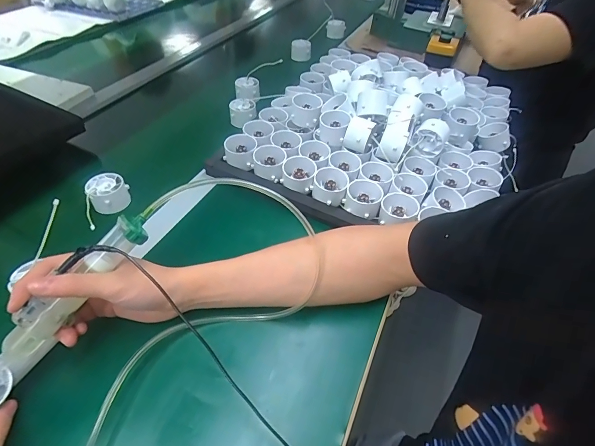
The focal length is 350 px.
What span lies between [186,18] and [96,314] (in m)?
2.140

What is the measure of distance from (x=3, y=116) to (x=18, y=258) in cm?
23.3

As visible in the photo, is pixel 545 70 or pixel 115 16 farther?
pixel 115 16

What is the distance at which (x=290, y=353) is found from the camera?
36.9cm

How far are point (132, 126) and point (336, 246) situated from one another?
4.795 feet

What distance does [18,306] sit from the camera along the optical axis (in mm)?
292

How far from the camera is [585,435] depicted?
20.3 centimetres

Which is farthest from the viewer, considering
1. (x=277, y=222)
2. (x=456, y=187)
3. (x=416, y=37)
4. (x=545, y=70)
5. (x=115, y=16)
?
(x=115, y=16)

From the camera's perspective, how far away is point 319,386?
1.154 ft

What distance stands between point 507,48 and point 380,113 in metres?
0.353

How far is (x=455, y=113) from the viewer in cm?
57.6

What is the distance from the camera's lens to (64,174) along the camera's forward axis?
0.597 meters

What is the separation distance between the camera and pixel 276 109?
23.69 inches

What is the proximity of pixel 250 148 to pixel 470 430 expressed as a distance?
0.444 meters

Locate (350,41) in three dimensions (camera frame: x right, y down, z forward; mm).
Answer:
(148, -501, 958)

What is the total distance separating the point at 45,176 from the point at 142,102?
1026mm

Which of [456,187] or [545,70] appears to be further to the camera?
[545,70]

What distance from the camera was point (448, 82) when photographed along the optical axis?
64.0cm

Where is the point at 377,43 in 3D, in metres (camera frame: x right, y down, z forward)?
(0.221, -0.492, 0.948)

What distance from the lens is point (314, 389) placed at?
348 millimetres

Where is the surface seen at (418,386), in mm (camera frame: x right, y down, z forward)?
(195, 264, 557)

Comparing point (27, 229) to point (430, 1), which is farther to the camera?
point (430, 1)

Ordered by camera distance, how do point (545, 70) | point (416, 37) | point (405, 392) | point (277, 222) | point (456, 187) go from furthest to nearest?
point (416, 37) → point (545, 70) → point (405, 392) → point (456, 187) → point (277, 222)
